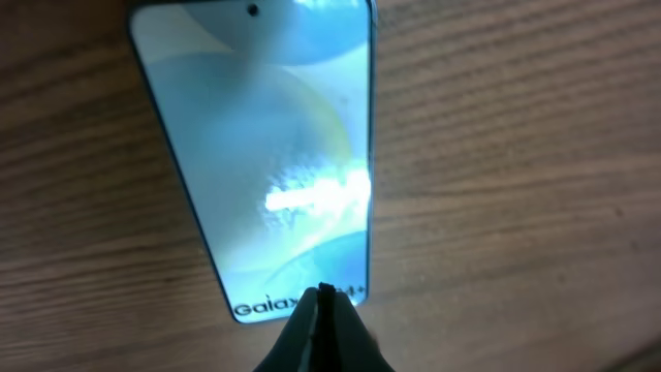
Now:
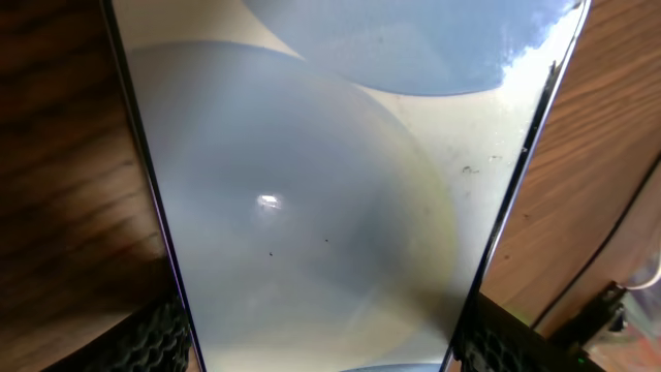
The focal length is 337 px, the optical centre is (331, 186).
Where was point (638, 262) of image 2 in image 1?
out of view
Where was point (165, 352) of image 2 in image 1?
on the gripper
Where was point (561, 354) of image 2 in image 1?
on the gripper
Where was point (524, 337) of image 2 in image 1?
on the gripper
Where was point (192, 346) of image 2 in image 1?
on the gripper
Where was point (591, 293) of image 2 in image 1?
out of view
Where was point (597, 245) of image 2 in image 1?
out of view
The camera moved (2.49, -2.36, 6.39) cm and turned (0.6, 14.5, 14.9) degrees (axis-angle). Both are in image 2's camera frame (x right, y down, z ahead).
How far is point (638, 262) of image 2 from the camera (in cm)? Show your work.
Match in image 1: out of view, so can't triangulate
Depth by eye ≈ 50.8 cm
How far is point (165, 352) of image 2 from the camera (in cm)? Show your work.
Match in image 1: it moves with the camera, so can't triangulate
Depth by eye ≈ 8.1 cm
